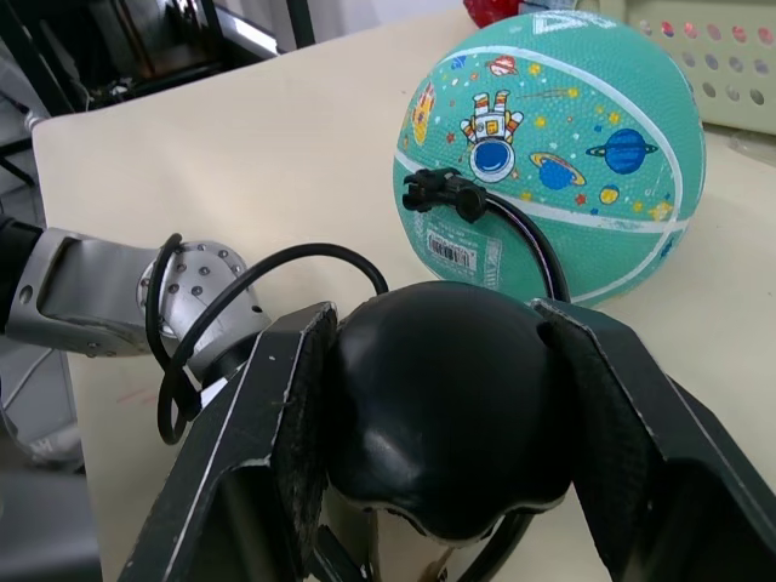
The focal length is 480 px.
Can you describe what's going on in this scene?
A black gripper is over a pale tabletop, holding or pressed close to a rounded, shiny black object with a black hose. Behind it is a teal ball decorated with an astronaut, planets and stars. A silver jointed arm is on the left, and part of a pale basket with holes shows at the top right.
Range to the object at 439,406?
7.1 cm
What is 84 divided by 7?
12.
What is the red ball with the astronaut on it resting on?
The astronaut ball is teal, not red; it's on a pale table.
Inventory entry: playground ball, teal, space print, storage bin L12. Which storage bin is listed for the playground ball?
Bin L12.
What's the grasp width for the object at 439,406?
3.7 cm
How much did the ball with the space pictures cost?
I can't tell its price from the photo.
